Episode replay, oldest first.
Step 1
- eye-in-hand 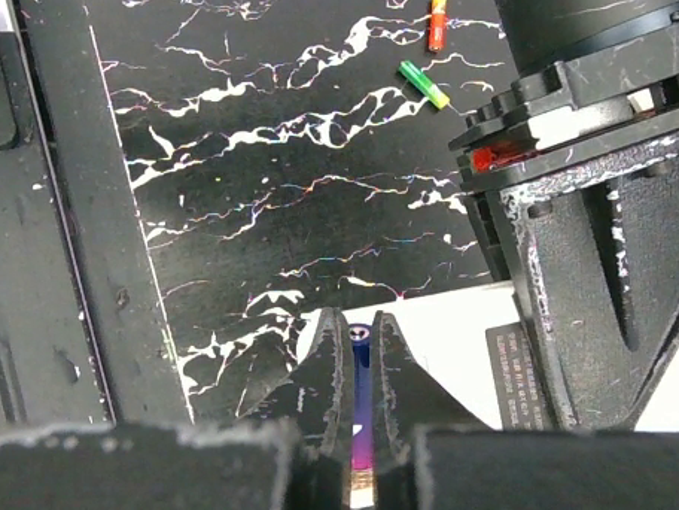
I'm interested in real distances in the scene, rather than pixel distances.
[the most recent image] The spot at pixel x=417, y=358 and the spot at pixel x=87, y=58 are 318 millimetres apart.
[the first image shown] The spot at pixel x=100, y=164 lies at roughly 365 millimetres from the camera.
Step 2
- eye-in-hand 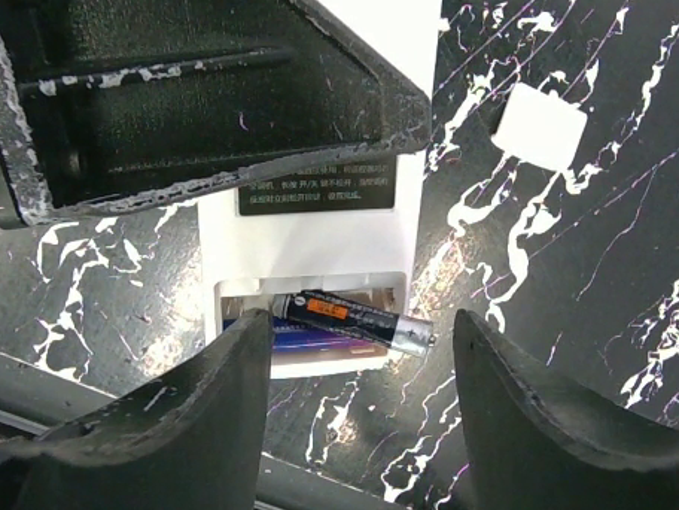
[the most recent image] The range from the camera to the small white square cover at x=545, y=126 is 315 millimetres.
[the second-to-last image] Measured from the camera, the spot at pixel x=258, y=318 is 371 millimetres away.
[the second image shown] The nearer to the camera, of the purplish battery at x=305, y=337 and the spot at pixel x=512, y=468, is the spot at pixel x=512, y=468.
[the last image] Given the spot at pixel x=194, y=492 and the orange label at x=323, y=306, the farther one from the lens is the orange label at x=323, y=306.
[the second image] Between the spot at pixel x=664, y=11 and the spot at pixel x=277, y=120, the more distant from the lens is the spot at pixel x=664, y=11.
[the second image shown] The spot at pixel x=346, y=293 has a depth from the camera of 151 millimetres.
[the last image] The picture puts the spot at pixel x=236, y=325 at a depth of 133 millimetres.
